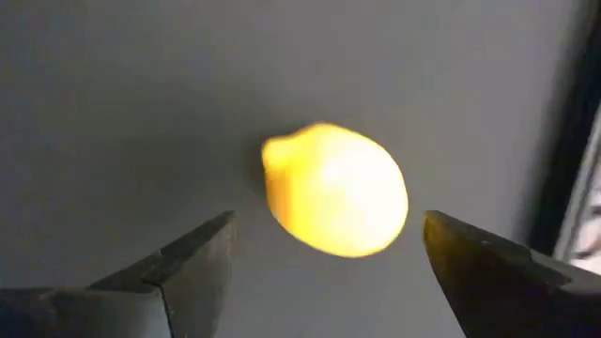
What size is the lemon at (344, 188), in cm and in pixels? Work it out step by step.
Real span ≈ 5.8 cm
Endpoints: (268, 199), (403, 181)
Span in the image = sqrt((403 - 268)^2 + (199 - 181)^2) = 136 px
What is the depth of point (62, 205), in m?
0.133
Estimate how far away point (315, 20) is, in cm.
14.7
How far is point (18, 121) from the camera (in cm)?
12.2
